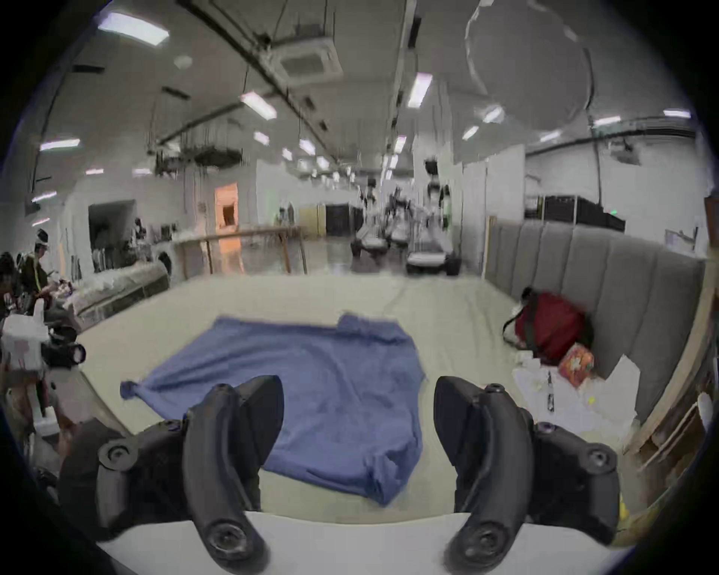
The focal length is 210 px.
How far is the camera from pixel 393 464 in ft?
0.762

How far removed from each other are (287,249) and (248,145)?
737.9 cm

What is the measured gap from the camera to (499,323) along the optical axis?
60.8cm

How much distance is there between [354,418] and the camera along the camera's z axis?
327 millimetres

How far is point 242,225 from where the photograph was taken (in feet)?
21.931

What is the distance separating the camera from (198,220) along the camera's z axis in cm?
610.2

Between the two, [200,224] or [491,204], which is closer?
[491,204]

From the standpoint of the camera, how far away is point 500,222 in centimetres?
90.9

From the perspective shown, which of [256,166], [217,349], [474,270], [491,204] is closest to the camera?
[217,349]

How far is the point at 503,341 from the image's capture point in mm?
514

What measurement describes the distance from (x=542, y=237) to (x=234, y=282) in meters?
1.551

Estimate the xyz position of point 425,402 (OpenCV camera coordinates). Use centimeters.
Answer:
(12.6, 21.7, 35.3)

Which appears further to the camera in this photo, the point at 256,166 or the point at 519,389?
the point at 256,166

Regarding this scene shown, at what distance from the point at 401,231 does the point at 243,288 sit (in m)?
4.765

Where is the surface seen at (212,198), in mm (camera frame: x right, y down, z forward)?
(-5560, -3383, 6351)

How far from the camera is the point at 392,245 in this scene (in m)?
4.929

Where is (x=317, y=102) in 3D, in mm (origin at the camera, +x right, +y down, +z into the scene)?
(-1440, -6327, 5323)

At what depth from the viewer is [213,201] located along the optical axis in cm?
638.9

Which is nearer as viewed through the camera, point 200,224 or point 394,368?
point 394,368

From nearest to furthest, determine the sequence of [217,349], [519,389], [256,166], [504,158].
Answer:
[519,389] → [217,349] → [504,158] → [256,166]

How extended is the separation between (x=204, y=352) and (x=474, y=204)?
402.8cm

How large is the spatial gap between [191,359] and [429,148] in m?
6.558

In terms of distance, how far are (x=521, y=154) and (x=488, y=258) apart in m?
1.934
